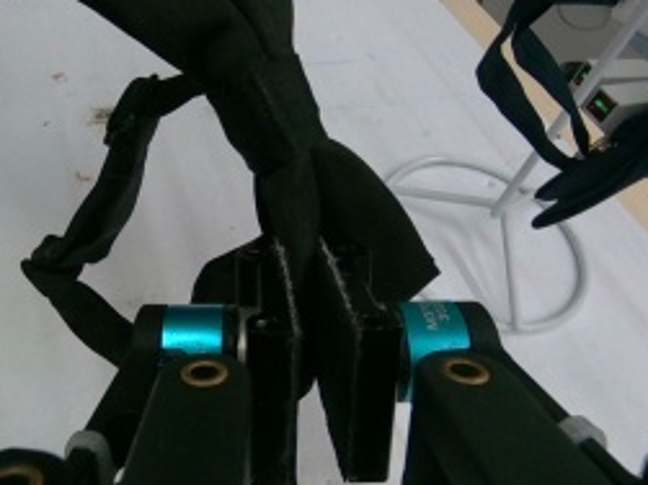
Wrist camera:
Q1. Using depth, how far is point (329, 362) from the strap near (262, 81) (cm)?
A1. about 4.8 centimeters

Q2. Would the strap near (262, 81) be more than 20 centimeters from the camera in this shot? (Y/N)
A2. N

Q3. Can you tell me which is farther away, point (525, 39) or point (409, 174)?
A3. point (409, 174)

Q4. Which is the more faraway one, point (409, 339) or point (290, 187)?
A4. point (290, 187)

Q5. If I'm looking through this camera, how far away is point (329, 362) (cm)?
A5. about 9.2 centimeters

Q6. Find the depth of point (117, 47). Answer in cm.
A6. about 39.9 centimeters

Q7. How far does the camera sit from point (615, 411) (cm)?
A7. about 31.7 centimeters

